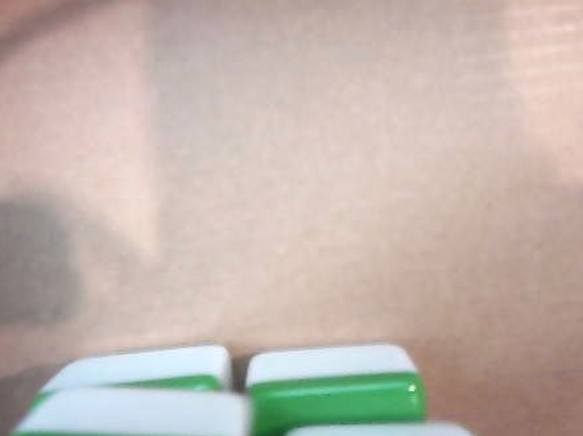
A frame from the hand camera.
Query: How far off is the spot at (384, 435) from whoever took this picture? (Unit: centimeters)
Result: It's 8.9 centimeters away.
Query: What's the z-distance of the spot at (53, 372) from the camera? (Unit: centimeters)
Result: Depth: 12.1 centimeters.
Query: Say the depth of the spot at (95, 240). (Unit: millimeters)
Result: The camera is 117 millimeters from the spot at (95, 240).
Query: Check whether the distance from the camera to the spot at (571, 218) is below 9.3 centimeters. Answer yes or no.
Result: no
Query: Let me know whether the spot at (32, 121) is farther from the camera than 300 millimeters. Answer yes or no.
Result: no
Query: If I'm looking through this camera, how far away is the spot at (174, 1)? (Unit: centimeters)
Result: That's 11.2 centimeters.
